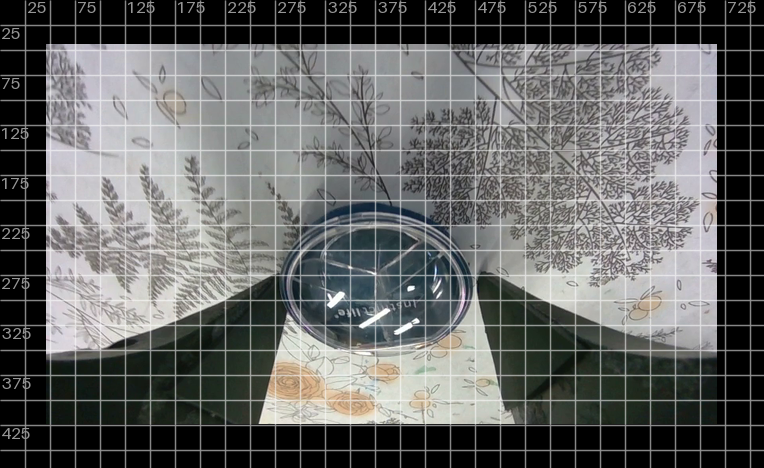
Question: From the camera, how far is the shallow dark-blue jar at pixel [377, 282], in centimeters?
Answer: 13.8cm

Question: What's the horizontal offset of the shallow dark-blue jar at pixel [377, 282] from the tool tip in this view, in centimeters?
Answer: 0.2cm left

